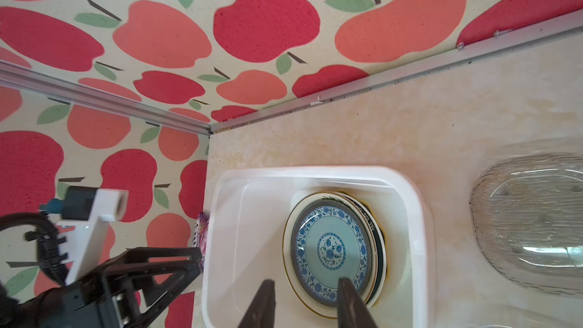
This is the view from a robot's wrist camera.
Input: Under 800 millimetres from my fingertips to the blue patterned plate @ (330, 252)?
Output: Yes.
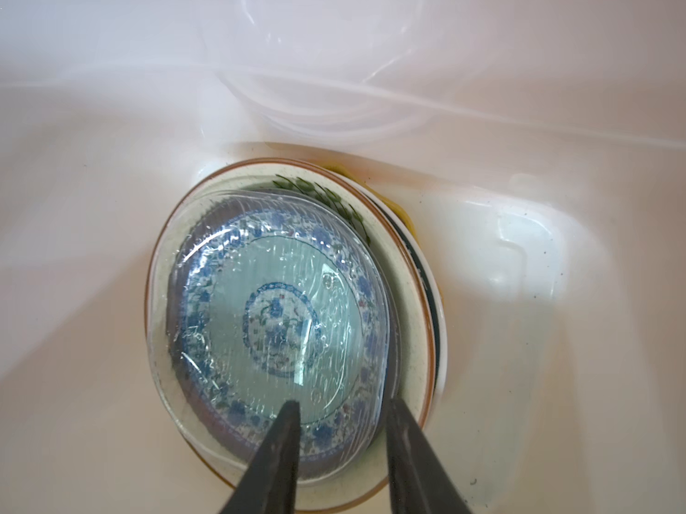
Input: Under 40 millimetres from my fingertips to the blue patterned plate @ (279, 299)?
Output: No.
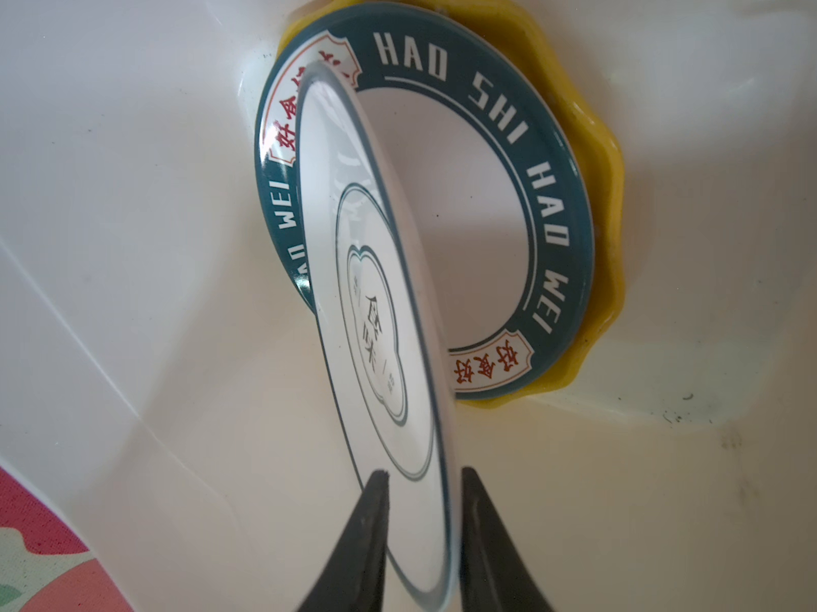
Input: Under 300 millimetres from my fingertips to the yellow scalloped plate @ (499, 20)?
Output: Yes.
